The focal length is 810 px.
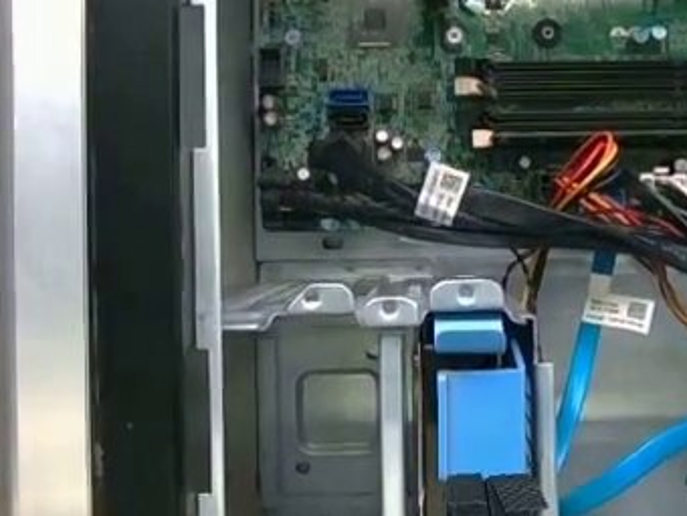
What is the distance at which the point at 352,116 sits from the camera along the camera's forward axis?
322 mm

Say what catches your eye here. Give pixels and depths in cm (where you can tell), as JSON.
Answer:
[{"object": "cage", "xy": [330, 417], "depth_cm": 34.8}, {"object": "loose blue wire", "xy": [683, 434]}]

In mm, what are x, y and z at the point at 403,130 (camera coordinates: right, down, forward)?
(25, -52, 326)

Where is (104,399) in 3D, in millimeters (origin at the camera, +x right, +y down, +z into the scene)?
(-50, 30, 180)

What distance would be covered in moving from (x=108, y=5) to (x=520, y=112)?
0.182 meters

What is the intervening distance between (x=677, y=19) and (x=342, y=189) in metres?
0.160

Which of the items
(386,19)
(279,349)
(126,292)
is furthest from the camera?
(279,349)

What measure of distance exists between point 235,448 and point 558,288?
5.72 inches

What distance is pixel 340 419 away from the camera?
13.68 inches

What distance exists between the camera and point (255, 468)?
34.2 cm

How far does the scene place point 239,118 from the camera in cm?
30.5

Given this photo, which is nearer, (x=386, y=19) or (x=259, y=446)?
(x=386, y=19)

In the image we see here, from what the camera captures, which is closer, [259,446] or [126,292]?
[126,292]

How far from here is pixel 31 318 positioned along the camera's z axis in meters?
0.365

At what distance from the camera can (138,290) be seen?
178 mm

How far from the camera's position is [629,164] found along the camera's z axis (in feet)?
1.032

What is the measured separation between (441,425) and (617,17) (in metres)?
0.209

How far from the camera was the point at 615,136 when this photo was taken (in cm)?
29.7
